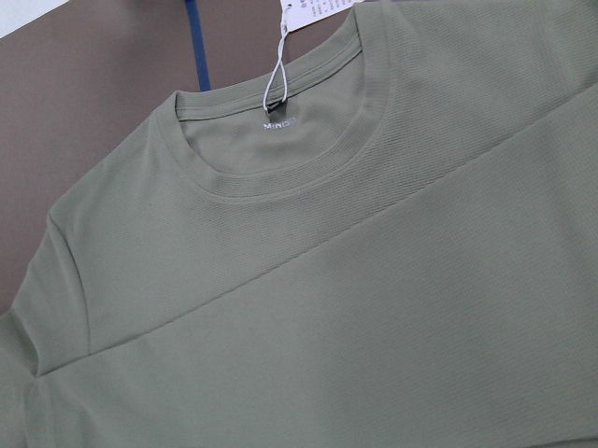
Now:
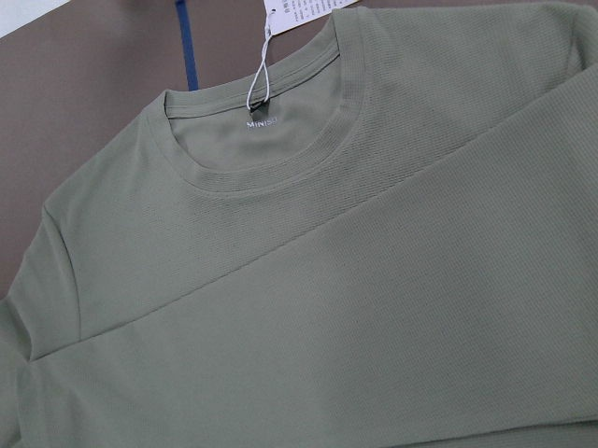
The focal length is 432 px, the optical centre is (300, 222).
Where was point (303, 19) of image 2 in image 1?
[321, 13]
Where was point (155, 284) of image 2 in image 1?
[169, 294]
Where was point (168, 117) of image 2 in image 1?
[179, 119]
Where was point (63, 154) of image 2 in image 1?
[67, 159]
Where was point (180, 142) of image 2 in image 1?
[193, 145]
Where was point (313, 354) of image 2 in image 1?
[340, 367]
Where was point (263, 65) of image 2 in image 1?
[280, 64]
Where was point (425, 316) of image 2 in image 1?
[460, 326]
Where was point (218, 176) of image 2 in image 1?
[233, 181]
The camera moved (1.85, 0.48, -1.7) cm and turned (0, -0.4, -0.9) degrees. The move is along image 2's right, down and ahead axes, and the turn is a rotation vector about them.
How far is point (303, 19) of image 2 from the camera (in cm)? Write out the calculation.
Match in image 1: (321, 13)
Lens distortion: small
Corrected for the turn = (321, 13) rotated by (0, 0.4, 0.9) degrees = (327, 13)
Disparity in x = 327 - 303 = 24 px
Pixels from centre = 327 - 300 = 27 px
Depth = (focal length * move right - pixels from centre * move ahead) / disparity = (432 * 1.85 - 27 * (-1.7)) / 24 = (799.2 - (-45.9)) / 24 = 845.1 / 24 = 35.2 cm
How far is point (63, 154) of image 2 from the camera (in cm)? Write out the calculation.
Match in image 1: (67, 159)
Lens distortion: small
Corrected for the turn = (67, 159) rotated by (0, 0.4, 0.9) degrees = (72, 156)
Disparity in x = 72 - 63 = 9 px, too small to triangulate
Depth by eye ~ 43.1 cm
